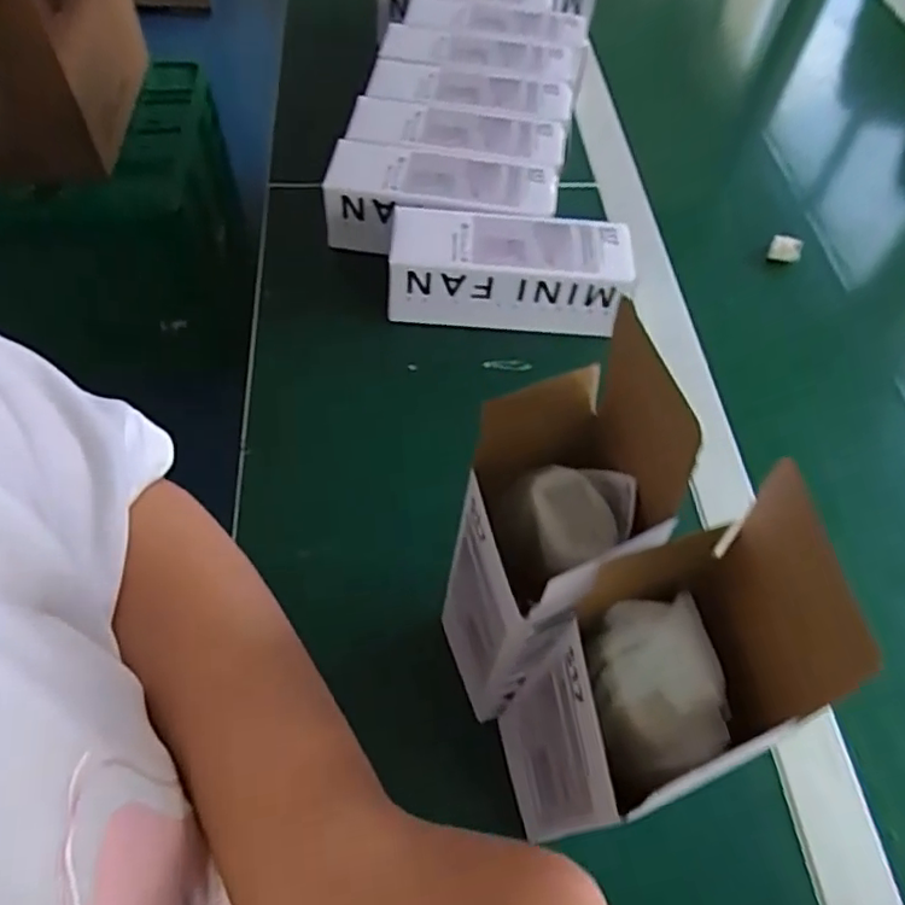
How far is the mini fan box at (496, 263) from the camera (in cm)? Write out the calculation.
Endpoints: (388, 265), (634, 282)
Real span ~ 18.4 cm
Apparent span = sqrt((634 - 388)**2 + (282 - 265)**2) = 247 px
Focal length ~ 700 px
Distance = focal length * real span / apparent span = 700 * 18.4 / 247 = 52.1 cm
